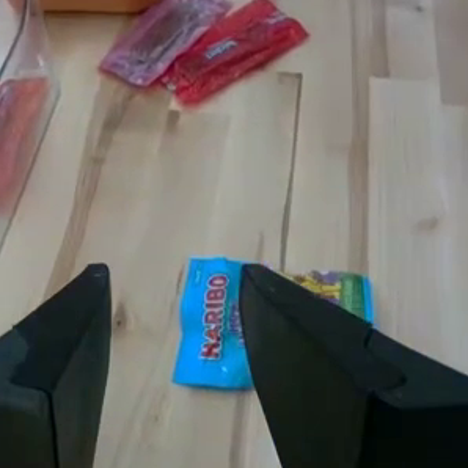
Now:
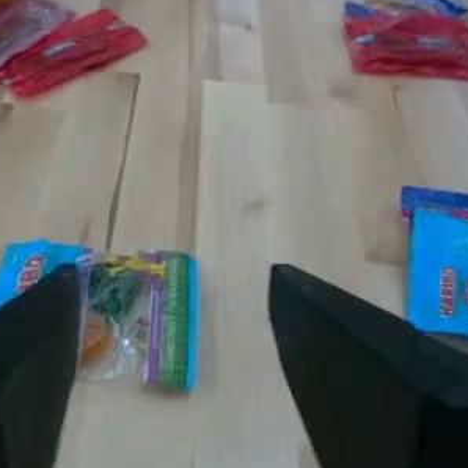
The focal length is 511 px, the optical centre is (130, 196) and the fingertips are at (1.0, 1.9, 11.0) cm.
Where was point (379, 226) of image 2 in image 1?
out of view
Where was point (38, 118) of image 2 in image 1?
[204, 126]
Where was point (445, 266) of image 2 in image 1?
out of view
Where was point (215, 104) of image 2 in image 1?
[384, 107]
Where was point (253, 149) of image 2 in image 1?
[427, 161]
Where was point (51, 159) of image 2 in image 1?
[221, 171]
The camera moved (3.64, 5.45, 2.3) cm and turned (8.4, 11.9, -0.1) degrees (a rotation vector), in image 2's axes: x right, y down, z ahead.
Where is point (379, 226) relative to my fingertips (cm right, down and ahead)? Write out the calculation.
In image 1: out of view, so can't triangulate
Depth ≈ 27.3 cm
Right of the camera = (x - centre x) * depth / focal length = (379 - 130) * 27.3 / 511 = 13.3 cm
Down from the camera = (y - centre y) * depth / focal length = (226 - 196) * 27.3 / 511 = 1.6 cm
Offset = (right, down, depth) - fingertips = (13.3, 1.6, 27.3) - (1.0, 1.9, 11.0) = (12.3, -0.3, 16.3) cm
Between the fingers? no
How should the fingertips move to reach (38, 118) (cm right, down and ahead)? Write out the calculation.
In image 1: (204, 126)
Lens distortion: small
With the camera's turn undone = (204, 126) rotated by (-8.4, -11.9, 0.1) degrees = (97, 202)
Shift in y = 202 - 118 = 84 px
Pixels from centre = 202 - 196 = 6 px
Depth = (focal length * move down - pixels from centre * move ahead) / shift = (511 * 5.45 - 6 * 2.3) / 84 = (2784.95 - 13.8) / 84 = 2771.15 / 84 = 33.0 cm
Right of the camera = (x - centre x) * depth / focal length = (38 - 130) * 33.0 / 511 = -5.9 cm
Down from the camera = (y - centre y) * depth / focal length = (118 - 196) * 33.0 / 511 = -5.0 cm
Offset = (right, down, depth) - fingertips = (-5.9, -5.0, 33.0) - (1.0, 1.9, 11.0) = (-6.9, -6.9, 22.0) cm
Between the fingers? no
